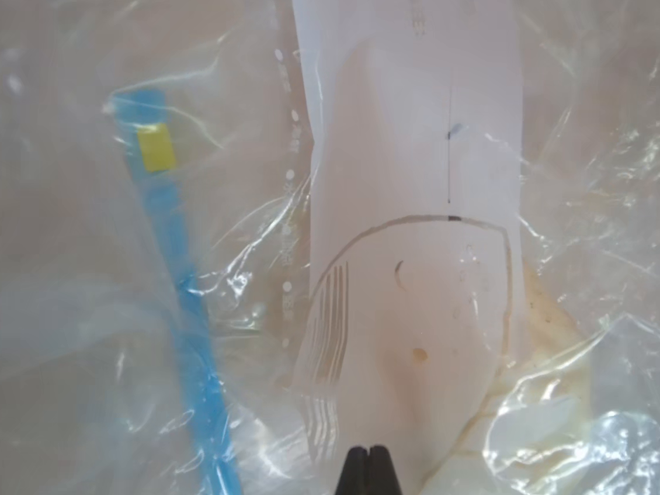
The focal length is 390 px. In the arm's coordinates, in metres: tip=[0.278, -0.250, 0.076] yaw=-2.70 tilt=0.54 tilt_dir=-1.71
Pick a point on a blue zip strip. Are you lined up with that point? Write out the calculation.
Blue zip strip: at (139, 107)
Spot straight below the gripper: (318, 375)
Offset right in the image ≈ -0.060 m
Offset up in the image ≈ 0.093 m
Image right, in the arm's axes = (cos(yaw), sin(yaw)) = (cos(-2.70), sin(-2.70)) = (-0.904, -0.427)
Image up, in the arm's axes = (-sin(yaw), cos(yaw)) = (0.427, -0.904)
Move = offset right · image right + offset up · image up = -0.060 · (-0.904, -0.427) + 0.093 · (0.427, -0.904) = (0.094, -0.058) m
Target = tip + move = (0.278, -0.250) + (0.094, -0.058) = (0.372, -0.308) m
Length of the move = √(0.094² + (-0.058)²) = 0.110 m
Lined up (within 0.02 m)? 0.110 ≥ 0.02, so no
